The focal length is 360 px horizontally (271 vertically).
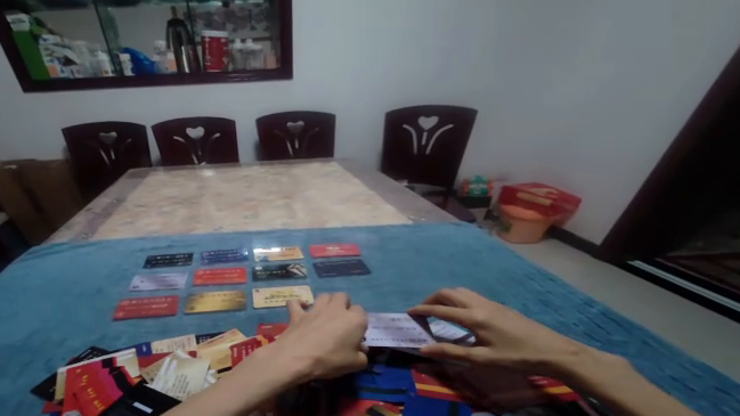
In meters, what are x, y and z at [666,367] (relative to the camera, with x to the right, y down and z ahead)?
(0.310, 0.234, 0.463)

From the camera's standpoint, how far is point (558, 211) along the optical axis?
245.1 centimetres

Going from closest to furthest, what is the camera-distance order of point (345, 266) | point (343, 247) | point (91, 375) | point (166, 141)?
point (91, 375) < point (345, 266) < point (343, 247) < point (166, 141)

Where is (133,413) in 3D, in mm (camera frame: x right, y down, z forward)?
(-209, 249, 250)

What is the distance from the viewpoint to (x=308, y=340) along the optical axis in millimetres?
271

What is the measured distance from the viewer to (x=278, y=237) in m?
0.707

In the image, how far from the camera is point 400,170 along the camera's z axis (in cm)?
209.2

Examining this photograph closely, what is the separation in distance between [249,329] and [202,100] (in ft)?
5.884

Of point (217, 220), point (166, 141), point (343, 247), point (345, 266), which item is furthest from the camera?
point (166, 141)

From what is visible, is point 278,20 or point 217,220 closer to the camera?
point 217,220

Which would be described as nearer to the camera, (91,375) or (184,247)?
(91,375)

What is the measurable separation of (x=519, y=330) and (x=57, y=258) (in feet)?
2.376

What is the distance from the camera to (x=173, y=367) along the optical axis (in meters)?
0.312

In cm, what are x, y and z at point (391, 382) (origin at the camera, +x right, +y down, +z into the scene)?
(2.5, 22.7, 34.3)

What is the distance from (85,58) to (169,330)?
192.9 centimetres

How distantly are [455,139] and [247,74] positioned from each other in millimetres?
1106

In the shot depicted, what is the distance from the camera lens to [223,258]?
0.590 metres

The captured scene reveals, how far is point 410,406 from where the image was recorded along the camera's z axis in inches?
12.43

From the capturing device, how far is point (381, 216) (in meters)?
0.892

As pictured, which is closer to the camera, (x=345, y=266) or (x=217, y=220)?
(x=345, y=266)

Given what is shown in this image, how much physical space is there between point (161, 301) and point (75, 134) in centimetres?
182.8

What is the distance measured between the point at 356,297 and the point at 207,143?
1.604 metres

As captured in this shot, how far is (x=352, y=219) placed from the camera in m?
0.851
